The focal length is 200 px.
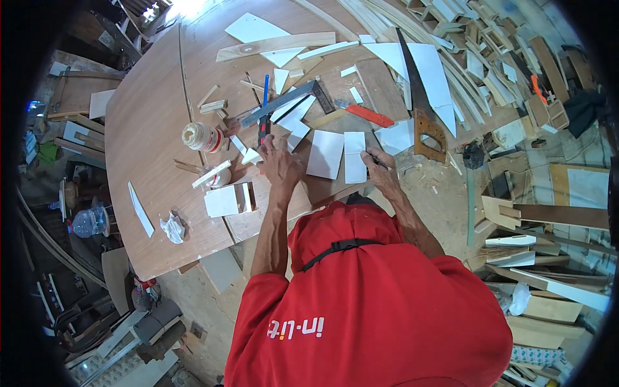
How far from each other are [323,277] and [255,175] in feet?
1.29

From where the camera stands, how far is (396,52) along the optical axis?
457mm

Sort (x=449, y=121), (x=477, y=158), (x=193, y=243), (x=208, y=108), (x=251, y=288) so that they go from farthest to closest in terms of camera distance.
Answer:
1. (x=477, y=158)
2. (x=193, y=243)
3. (x=208, y=108)
4. (x=449, y=121)
5. (x=251, y=288)

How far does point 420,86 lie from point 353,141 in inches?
11.84

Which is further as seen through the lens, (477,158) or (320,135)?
(477,158)

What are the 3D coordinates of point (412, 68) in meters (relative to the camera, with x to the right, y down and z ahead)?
(0.278, -0.400, 0.456)

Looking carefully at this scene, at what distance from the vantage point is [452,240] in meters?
1.34

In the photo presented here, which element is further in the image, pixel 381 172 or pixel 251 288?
pixel 381 172

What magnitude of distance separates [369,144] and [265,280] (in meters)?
0.42

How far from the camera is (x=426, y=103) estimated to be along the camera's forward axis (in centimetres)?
47.9

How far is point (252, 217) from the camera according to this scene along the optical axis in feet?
1.90

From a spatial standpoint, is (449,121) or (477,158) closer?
(449,121)

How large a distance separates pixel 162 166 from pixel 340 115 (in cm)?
68.1

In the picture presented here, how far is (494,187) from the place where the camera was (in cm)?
124.1

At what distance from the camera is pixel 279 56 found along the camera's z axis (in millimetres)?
508

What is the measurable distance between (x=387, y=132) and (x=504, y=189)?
1590 millimetres

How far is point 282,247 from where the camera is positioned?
15.85 inches

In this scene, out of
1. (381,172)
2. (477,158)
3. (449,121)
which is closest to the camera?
(381,172)

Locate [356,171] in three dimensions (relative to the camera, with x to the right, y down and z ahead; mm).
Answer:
(86, -68, 466)

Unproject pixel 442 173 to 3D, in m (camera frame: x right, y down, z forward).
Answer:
(0.905, -0.197, 1.262)

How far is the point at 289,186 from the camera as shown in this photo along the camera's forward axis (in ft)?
1.37

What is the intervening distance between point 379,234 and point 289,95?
45.6 centimetres

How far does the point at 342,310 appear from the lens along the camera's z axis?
0.640 ft
